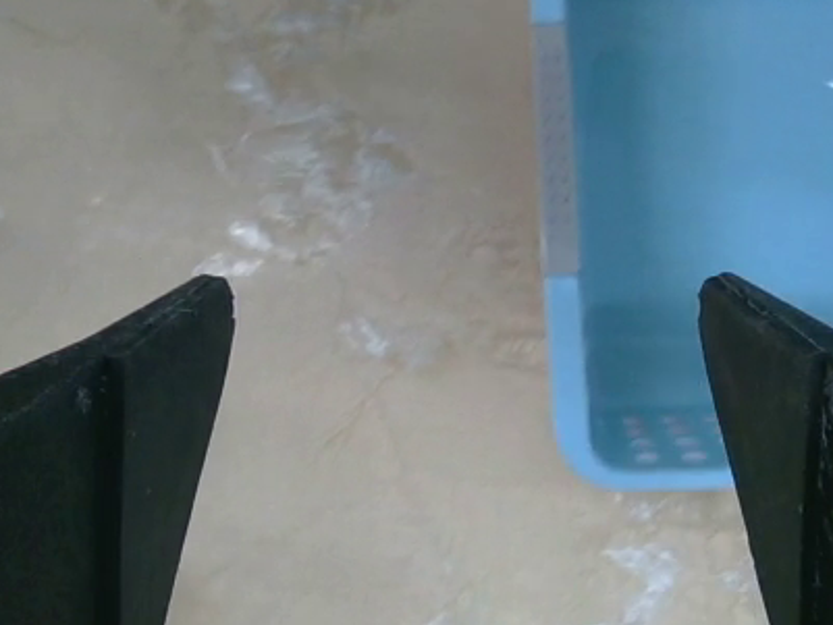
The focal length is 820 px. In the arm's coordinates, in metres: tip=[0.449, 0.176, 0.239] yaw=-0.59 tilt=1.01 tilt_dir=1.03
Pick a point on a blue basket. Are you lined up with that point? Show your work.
Blue basket: pixel (827, 25)
Where the gripper would land if lowered straight down: (511, 295)
Error right in the image ≈ 0.137 m
Error up in the image ≈ 0.112 m
Image right, in the arm's axes = (cos(yaw), sin(yaw)) = (cos(-0.59), sin(-0.59)) = (0.831, -0.556)
Image up, in the arm's axes = (-sin(yaw), cos(yaw)) = (0.556, 0.831)
Move = error right · image right + error up · image up = 0.137 · (0.831, -0.556) + 0.112 · (0.556, 0.831) = (0.176, 0.017) m
New position = tip + move = (0.449, 0.176) + (0.176, 0.017) = (0.625, 0.193) m
Length of the move = √(0.176² + 0.017²) = 0.177 m
Lined up (within 0.02 m)? 0.177 ≥ 0.02, so no
